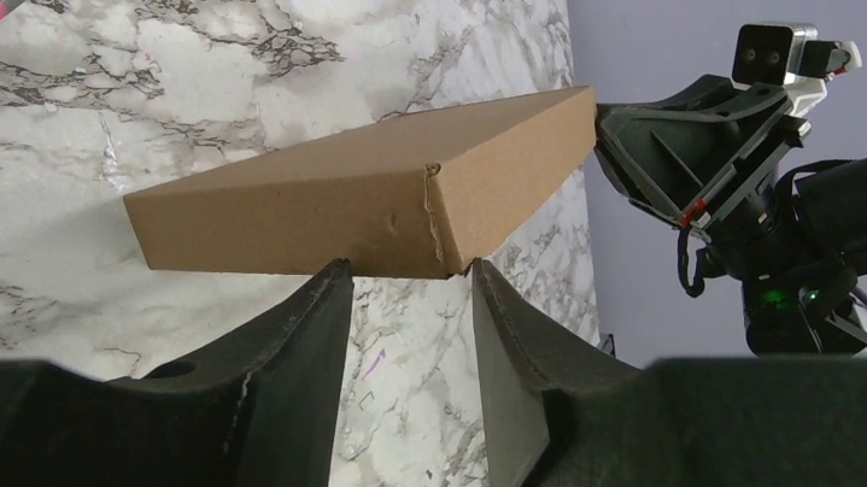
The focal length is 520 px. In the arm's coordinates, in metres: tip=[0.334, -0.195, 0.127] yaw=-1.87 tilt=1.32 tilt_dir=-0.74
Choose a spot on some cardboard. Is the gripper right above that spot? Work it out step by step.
Cardboard: pixel (403, 194)
Where the gripper would land: (168, 281)
Offset right in the picture: about -0.021 m (measured in the arm's xy plane; from this camera angle, the point appears right of the landing spot)
Offset up in the picture: about 0.017 m
Picture right, in the arm's axes = (cos(yaw), sin(yaw)) = (cos(-1.87), sin(-1.87)) = (-0.295, -0.956)
Picture up, in the arm's axes = (-sin(yaw), cos(yaw)) = (0.956, -0.295)
Move = offset right * picture right + offset up * picture up = -0.021 * (-0.295, -0.956) + 0.017 * (0.956, -0.295) = (0.022, 0.015) m
Target = tip + move = (0.334, -0.195) + (0.022, 0.015) = (0.356, -0.180) m
Length of the move = sqrt(0.022^2 + 0.015^2) = 0.027 m
Lined up (within 0.02 m)? 0.027 >= 0.02, so no
